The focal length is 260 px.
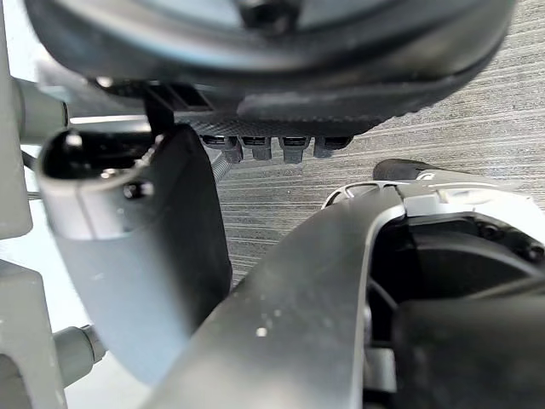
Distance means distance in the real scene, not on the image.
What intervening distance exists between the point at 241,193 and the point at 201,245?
0.741 metres

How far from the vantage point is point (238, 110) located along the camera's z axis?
0.064 m

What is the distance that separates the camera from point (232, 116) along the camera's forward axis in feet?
0.230

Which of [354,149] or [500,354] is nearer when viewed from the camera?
[500,354]

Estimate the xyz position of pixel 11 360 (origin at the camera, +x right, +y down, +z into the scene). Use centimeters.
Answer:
(-19.5, 11.2, 18.5)

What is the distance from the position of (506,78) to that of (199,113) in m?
0.638

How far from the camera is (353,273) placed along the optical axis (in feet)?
0.210

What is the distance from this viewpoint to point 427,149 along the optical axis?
1.783ft

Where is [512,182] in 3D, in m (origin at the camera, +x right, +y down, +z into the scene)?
(0.449, -0.049, 0.488)

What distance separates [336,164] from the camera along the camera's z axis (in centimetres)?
64.0

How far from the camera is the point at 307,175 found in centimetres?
68.0

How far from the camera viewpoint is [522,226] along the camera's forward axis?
0.118 metres

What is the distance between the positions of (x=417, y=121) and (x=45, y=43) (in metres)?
0.626

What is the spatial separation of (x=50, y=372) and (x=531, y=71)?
30.84 inches

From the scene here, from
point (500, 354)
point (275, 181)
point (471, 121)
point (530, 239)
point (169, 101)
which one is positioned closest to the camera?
point (500, 354)

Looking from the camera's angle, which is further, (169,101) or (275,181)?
(275,181)

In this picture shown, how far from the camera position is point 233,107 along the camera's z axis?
6.2cm

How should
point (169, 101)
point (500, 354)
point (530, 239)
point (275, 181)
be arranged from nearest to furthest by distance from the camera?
1. point (500, 354)
2. point (169, 101)
3. point (530, 239)
4. point (275, 181)

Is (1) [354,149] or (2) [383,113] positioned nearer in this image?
(2) [383,113]

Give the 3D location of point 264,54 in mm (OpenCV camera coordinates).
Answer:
(-2, -26, 44)

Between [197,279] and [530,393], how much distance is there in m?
0.062

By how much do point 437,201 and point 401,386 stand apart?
0.249 feet

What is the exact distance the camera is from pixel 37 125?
199 millimetres
